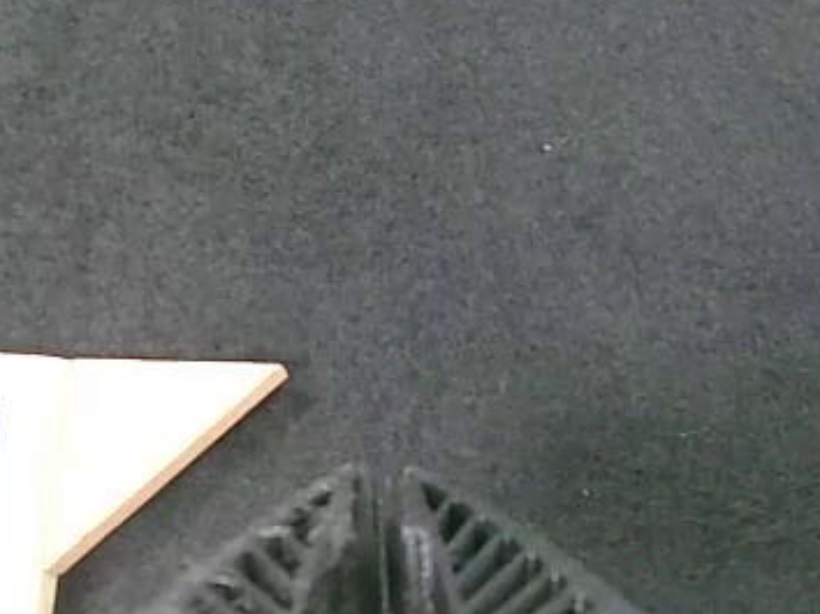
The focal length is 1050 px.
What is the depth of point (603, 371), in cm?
18.9
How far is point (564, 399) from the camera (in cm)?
18.7
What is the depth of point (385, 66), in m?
0.205
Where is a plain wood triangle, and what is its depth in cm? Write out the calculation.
Position in the image: (137, 418)
Opposite edges: (71, 359), (172, 474)
Apparent span = sqrt((172 - 71)**2 + (474 - 359)**2) = 153 px
Actual span ~ 2.6 cm
Depth = focal length * actual span / apparent span = 1050 * 2.6 / 153 = 17.8 cm
